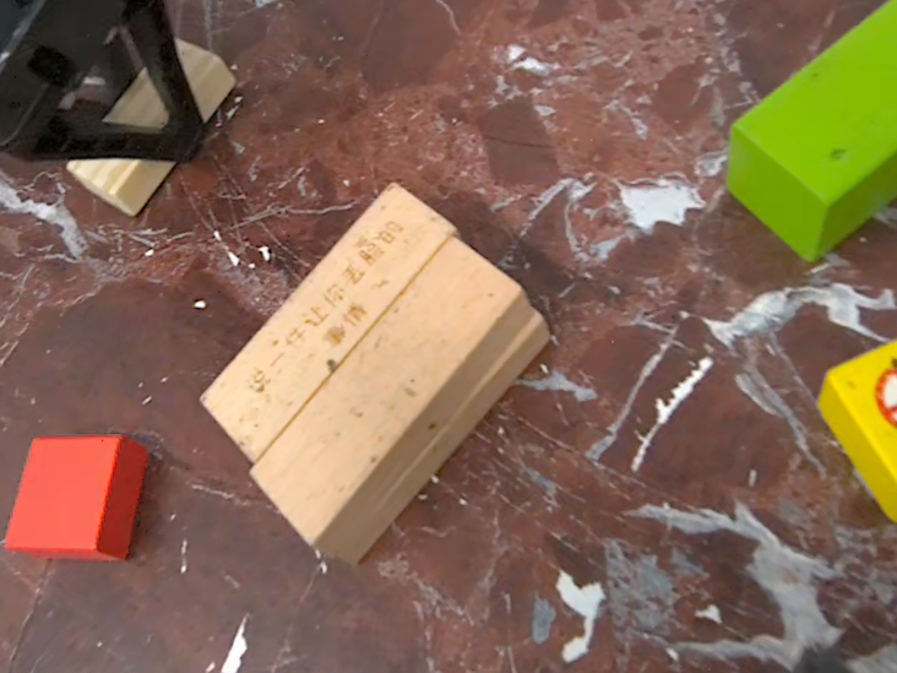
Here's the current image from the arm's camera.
width across the red cube ... 0.034 m
the red cube z distance from camera ... 0.230 m
